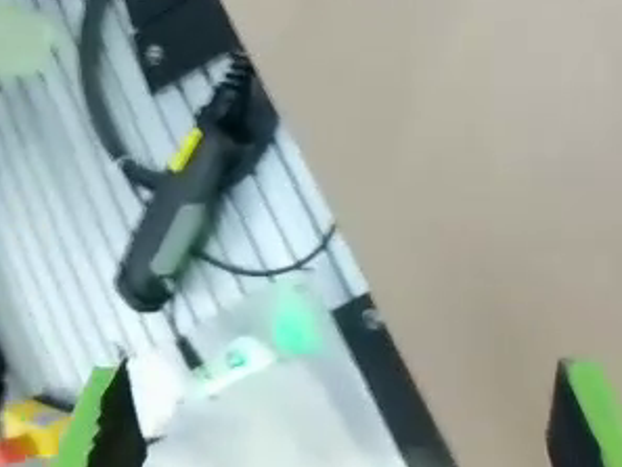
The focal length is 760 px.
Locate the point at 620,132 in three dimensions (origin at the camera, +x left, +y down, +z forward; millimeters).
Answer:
(-140, -44, 324)

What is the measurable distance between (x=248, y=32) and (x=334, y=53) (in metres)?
0.057

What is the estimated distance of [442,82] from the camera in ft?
1.192

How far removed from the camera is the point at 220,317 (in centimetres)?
61.6

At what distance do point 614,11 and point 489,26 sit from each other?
0.201 feet

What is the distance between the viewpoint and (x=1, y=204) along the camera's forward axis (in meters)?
0.771

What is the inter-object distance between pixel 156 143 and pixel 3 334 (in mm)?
328

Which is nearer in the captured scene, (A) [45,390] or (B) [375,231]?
(B) [375,231]

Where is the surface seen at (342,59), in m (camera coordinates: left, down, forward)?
(-0.016, -0.090, 0.390)

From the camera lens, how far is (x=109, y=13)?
0.656 meters

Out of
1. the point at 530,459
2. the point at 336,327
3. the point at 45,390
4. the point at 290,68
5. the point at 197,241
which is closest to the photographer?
the point at 530,459

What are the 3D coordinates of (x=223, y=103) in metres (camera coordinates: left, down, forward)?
(0.066, -0.097, 0.562)

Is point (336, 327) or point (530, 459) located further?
point (336, 327)

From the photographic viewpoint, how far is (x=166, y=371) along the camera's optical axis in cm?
64.8

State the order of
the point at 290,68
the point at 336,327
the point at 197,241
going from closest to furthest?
the point at 290,68
the point at 336,327
the point at 197,241

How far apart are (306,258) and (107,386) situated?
1.491ft

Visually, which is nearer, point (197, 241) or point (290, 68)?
point (290, 68)

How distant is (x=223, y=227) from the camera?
624mm

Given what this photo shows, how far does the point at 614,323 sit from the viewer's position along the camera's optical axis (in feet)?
1.109

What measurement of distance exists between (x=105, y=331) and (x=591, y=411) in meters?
0.648

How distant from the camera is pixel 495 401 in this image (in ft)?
1.222

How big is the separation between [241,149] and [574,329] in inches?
11.82

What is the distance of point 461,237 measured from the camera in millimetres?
371
